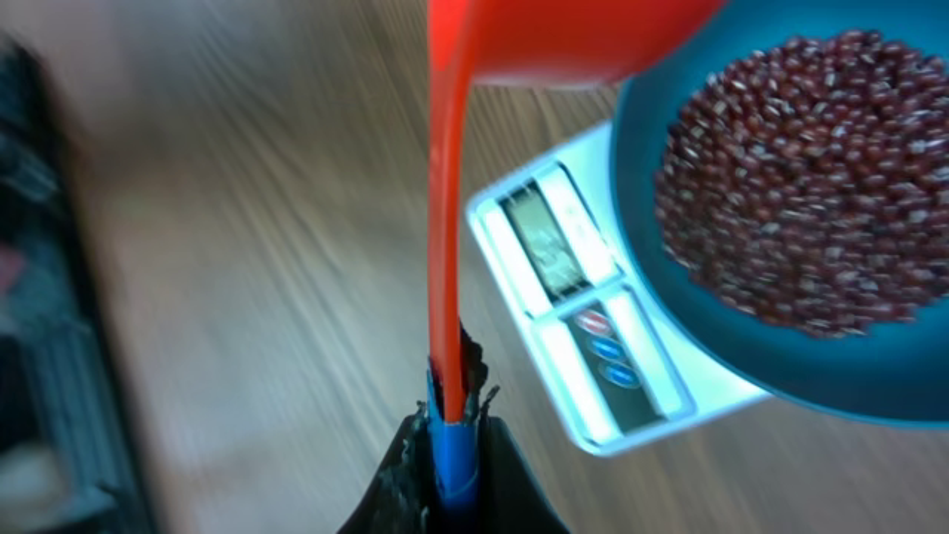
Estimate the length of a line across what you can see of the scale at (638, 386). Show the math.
True size ≈ 15.4 cm
Edges: (525, 168), (678, 431)
Size in the image = √((678 − 525)² + (431 − 168)²) = 304 px
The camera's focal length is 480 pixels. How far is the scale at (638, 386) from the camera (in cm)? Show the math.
Depth = focal length × true size / size in the image = 480 × 15.4 / 304 = 24.3 cm
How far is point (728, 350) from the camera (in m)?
0.167
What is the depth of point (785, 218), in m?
0.192
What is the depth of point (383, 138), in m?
0.313
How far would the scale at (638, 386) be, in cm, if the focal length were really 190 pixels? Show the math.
Depth = focal length × true size / size in the image = 190 × 15.4 / 304 = 9.6 cm
